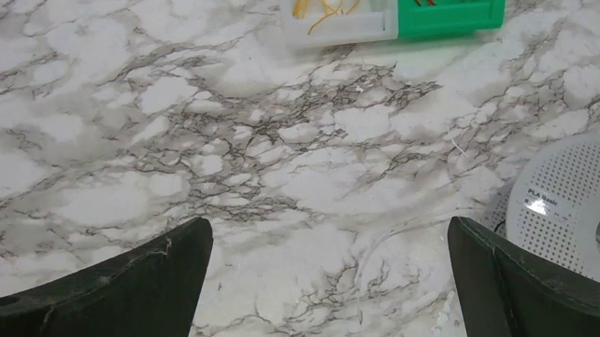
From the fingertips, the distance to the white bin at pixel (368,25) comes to 0.329 m.
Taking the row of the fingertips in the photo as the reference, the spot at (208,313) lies below it.
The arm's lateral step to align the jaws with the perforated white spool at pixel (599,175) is 0.217 m to the right.
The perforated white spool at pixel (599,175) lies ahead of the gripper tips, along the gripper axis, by 0.134 m.
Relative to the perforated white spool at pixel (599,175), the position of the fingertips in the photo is lower.
